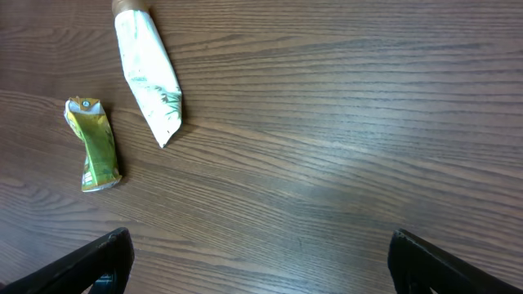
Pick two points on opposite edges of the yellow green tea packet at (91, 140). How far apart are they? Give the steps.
Physical size ≈ 13.2 cm
Edges: (82, 98), (103, 187)
Size in pixels = sqrt((103 - 82)^2 + (187 - 98)^2) = 91 px
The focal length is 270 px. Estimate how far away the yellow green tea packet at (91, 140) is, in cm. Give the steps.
Distance = focal length * physical size / size in pixels = 270 * 13.2 / 91 = 39.2 cm
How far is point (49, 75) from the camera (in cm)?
47.3
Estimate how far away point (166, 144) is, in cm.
38.0
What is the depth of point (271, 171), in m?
0.326
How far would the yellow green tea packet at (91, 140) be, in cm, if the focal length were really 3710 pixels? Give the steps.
Distance = focal length * physical size / size in pixels = 3710 * 13.2 / 91 = 538.2 cm
